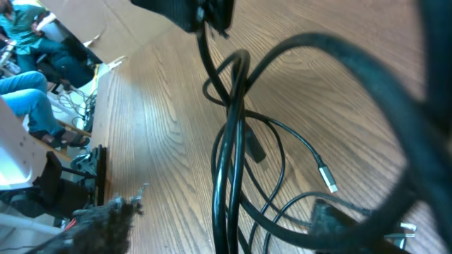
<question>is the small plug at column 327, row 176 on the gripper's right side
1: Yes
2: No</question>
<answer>1</answer>
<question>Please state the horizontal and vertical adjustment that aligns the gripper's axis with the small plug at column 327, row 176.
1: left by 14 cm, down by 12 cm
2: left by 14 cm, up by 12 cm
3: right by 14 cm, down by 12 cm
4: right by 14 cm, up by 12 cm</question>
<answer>3</answer>
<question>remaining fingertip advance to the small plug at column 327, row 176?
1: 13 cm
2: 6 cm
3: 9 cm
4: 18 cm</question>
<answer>4</answer>
